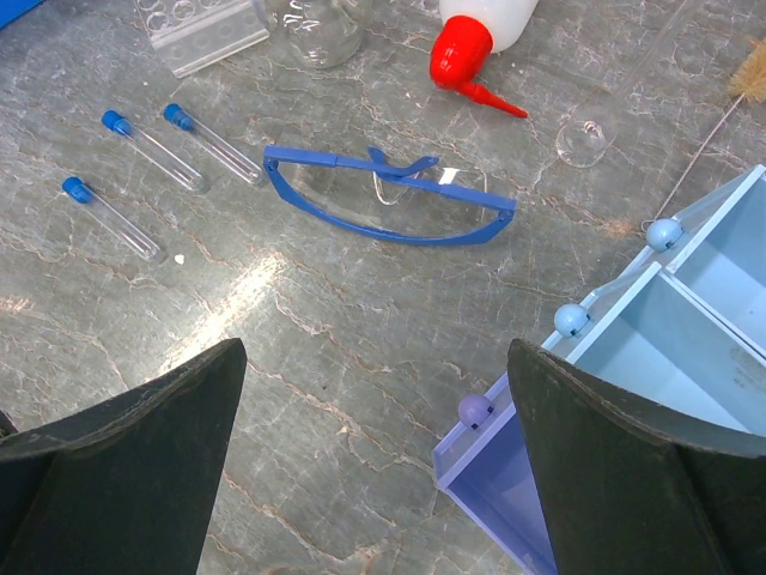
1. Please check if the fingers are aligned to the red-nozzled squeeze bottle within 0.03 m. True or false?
False.
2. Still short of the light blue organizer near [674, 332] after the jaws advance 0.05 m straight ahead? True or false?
True.
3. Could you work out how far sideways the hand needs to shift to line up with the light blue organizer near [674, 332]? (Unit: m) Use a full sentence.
The lateral offset of the light blue organizer near [674, 332] from the gripper fingertips is 0.165 m right.
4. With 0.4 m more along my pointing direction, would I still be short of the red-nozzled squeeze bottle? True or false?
False.
